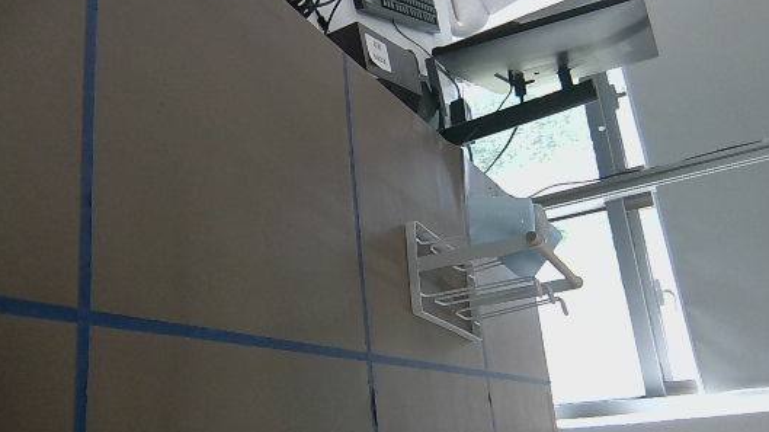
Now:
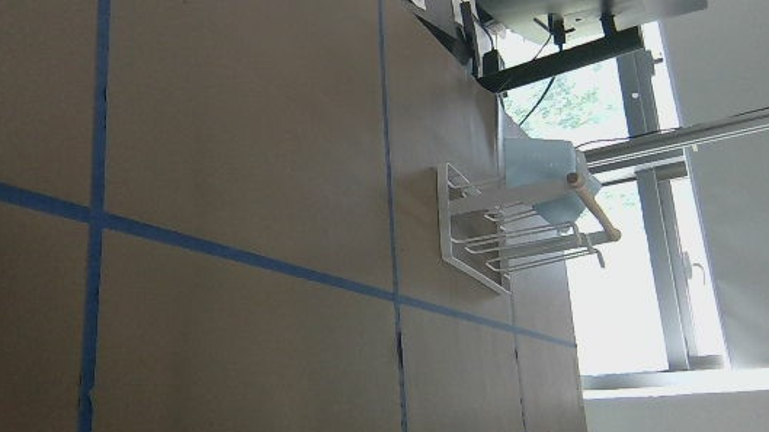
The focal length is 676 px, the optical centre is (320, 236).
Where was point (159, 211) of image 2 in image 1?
[141, 303]
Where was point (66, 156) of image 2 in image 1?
[55, 263]
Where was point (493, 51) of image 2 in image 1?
[459, 99]
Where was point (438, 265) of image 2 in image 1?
[409, 320]
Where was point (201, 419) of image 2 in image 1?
out of view
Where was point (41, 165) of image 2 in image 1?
[32, 274]
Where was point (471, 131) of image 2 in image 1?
[438, 186]
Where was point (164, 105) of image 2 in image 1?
[144, 203]
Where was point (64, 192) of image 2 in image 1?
[54, 297]
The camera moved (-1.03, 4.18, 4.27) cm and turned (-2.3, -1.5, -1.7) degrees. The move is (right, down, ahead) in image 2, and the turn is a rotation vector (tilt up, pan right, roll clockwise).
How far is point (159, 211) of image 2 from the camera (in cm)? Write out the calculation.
In image 1: (141, 303)
Lens distortion: small
Without the rotation = (141, 303) rotated by (2.3, 1.5, 1.7) degrees = (159, 270)
Shift in y = 270 - 211 = 59 px
Pixels from centre = 270 - 236 = 34 px
Depth = (focal length * move down - pixels from centre * move ahead) / shift = (676 * 4.18 - 34 * 4.27) / 59 = (2825.68 - 145.18) / 59 = 2680.5 / 59 = 45.4 cm
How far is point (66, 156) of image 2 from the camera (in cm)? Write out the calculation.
In image 1: (55, 263)
Lens distortion: small
Without the rotation = (55, 263) rotated by (2.3, 1.5, 1.7) degrees = (75, 228)
Shift in y = 228 - 156 = 72 px
Pixels from centre = 228 - 236 = -8 px
Depth = (focal length * move down - pixels from centre * move ahead) / shift = (676 * 4.18 - (-8) * 4.27) / 72 = (2825.68 - (-34.16)) / 72 = 2859.84 / 72 = 39.7 cm
